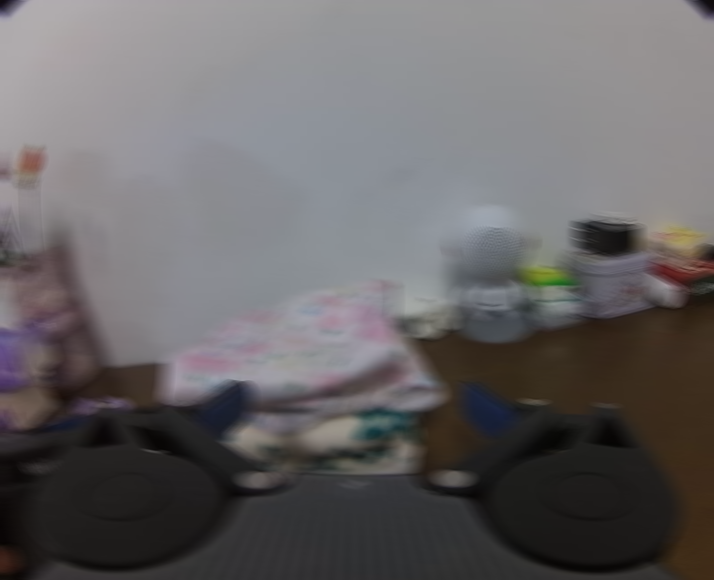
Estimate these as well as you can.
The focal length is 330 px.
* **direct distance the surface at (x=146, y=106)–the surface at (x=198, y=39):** 11.6 centimeters
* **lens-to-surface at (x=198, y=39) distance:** 29.2 centimeters
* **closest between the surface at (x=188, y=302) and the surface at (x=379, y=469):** the surface at (x=379, y=469)
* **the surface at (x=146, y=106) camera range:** 32.9 centimeters
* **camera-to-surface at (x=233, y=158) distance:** 35.3 centimeters
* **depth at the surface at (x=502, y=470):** 5.9 centimeters
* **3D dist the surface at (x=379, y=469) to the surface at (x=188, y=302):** 36.0 centimeters
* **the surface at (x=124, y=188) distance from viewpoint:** 37.5 centimeters
